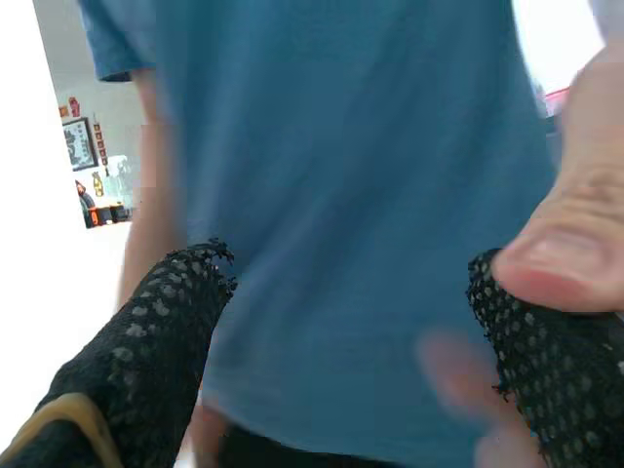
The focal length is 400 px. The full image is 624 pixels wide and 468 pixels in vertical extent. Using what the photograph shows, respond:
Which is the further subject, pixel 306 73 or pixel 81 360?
pixel 306 73

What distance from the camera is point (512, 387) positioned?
79 mm

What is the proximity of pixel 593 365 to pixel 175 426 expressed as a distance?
69 mm

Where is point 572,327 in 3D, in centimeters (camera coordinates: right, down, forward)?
(4.3, 1.7, 6.7)

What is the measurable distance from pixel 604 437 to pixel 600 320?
0.060ft

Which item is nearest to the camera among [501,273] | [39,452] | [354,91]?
[39,452]

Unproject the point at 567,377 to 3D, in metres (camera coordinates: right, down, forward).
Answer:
(0.040, 0.024, 0.063)

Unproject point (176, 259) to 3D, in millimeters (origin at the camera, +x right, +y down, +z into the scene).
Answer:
(-30, 7, 85)

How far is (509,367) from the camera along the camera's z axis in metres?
0.079

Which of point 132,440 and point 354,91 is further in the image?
point 354,91

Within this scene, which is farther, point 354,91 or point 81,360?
point 354,91

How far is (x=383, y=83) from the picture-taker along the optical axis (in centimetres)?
22.9

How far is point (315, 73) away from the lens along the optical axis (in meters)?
0.233

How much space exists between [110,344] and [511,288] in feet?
0.247

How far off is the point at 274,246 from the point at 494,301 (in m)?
0.186

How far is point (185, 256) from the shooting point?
3.40 inches

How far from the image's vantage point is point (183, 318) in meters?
0.074

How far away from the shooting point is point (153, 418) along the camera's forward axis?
6.3cm

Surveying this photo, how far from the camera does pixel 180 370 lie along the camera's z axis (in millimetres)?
70

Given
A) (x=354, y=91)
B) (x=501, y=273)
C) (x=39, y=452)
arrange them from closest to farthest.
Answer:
(x=39, y=452), (x=501, y=273), (x=354, y=91)

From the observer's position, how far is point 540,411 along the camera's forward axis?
0.069 meters
